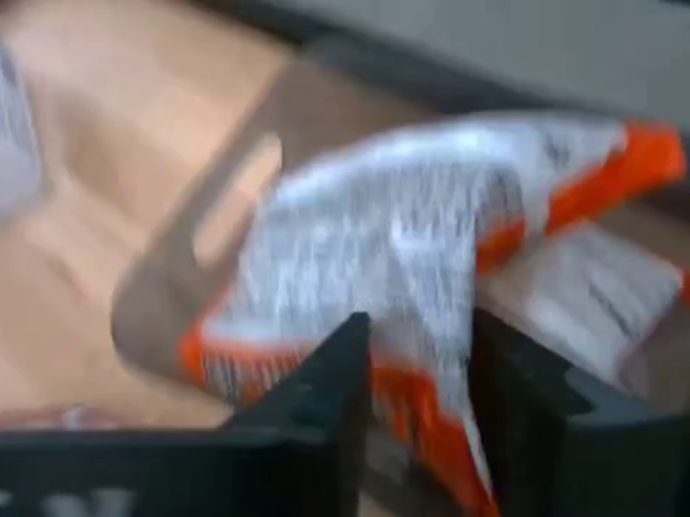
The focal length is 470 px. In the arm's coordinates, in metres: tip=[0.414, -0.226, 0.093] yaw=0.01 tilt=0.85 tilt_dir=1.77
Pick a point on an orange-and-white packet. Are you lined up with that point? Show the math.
Orange-and-white packet: pixel (400, 252)
Spot straight below the gripper: (413, 337)
Gap right in the picture ≈ -0.001 m
Gap up in the picture ≈ 0.016 m
Picture right, in the arm's axes = (cos(yaw), sin(yaw)) = (cos(0.01), sin(0.01)) = (1.000, 0.010)
Picture up, in the arm's axes = (-sin(yaw), cos(yaw)) = (-0.010, 1.000)
Move = gap right × picture right + gap up × picture up = -0.001 × (1.000, 0.010) + 0.016 × (-0.010, 1.000) = (-0.001, 0.016) m
Target = tip + move = (0.414, -0.226) + (-0.001, 0.016) = (0.413, -0.210) m
Distance to move = √((-0.001)² + 0.016²) = 0.016 m
Lined up (within 0.02 m)? 0.016 < 0.02, so yes
